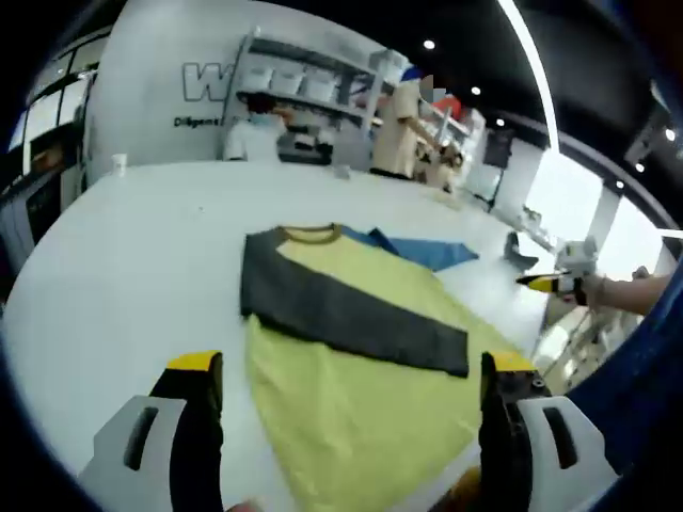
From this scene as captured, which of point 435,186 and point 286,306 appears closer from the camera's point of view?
point 286,306

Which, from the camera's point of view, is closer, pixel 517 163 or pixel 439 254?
pixel 439 254

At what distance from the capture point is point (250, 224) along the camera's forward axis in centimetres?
42.3

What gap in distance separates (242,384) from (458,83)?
4979 millimetres

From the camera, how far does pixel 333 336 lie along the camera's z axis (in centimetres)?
23.7

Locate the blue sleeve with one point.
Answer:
[432, 252]

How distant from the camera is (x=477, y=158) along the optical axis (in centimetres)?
414.9

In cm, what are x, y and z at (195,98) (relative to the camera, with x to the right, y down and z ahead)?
(-164.9, -170.7, 160.2)

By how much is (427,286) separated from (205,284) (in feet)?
1.159

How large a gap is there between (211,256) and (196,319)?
12.7 cm

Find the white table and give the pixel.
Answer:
(128, 267)

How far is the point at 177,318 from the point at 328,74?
3.212 m

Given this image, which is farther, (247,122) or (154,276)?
(247,122)

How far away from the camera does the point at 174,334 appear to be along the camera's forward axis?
0.177m

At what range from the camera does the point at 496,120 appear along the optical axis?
3819mm

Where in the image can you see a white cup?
[118,163]

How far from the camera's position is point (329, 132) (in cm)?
237.2

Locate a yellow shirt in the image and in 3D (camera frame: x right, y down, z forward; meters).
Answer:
(352,395), at (0.005, 0.131, 0.184)

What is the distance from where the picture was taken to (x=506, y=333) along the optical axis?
31.8 centimetres

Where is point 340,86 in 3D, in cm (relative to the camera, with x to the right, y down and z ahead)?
(-8.5, -230.4, 248.2)

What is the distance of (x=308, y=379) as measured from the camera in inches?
7.37
